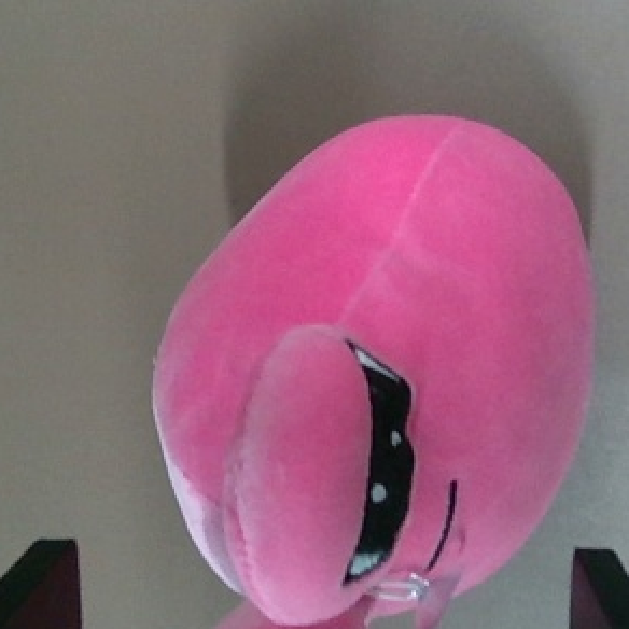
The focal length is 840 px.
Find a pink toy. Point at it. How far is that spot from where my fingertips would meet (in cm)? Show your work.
Where the fingertips would meet: at (325, 598), depth ≈ 16.4 cm
Pink toy: at (451, 414), depth ≈ 22.5 cm
Forward = object depth - fingertip depth = 22.5 - 16.4 = 6.1 cm
Right of the fingertips ≈ 3.0 cm
Down from the fingertips ≈ -2.7 cm
Total distance = √(forward² + right² + down²) = √(6.1² + 3.0² + (-2.7)²) = 7.3 cm
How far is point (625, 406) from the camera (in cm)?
35.6
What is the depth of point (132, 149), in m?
0.37
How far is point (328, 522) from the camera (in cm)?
17.0
